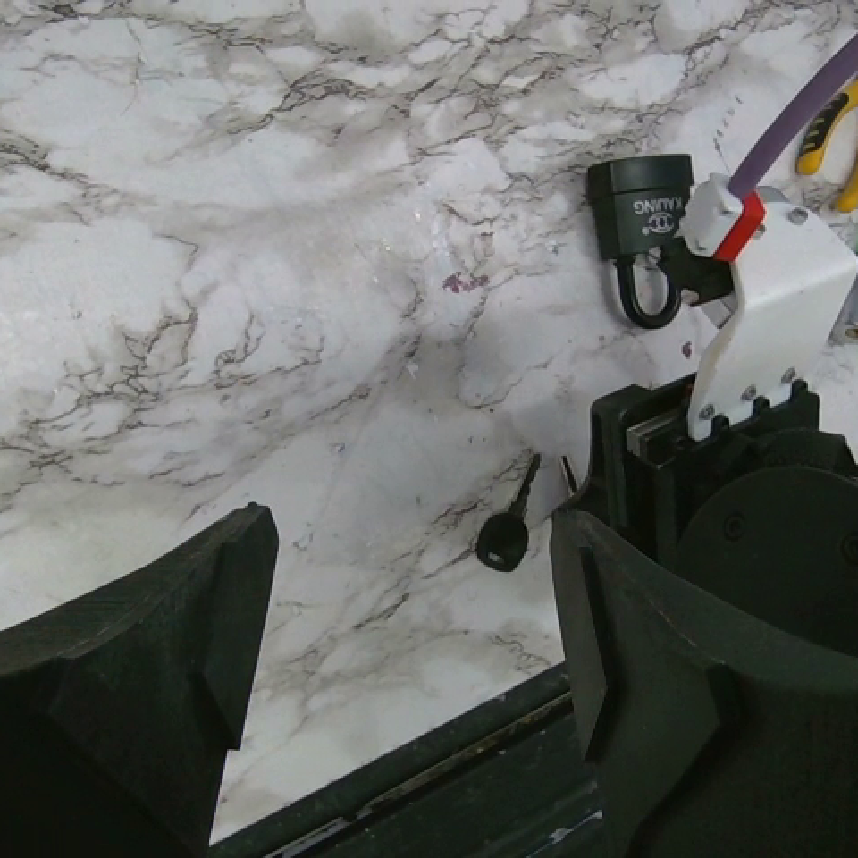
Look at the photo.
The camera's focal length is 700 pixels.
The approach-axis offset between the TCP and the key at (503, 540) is 11 centimeters.
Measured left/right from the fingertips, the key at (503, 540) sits 4 centimeters right.
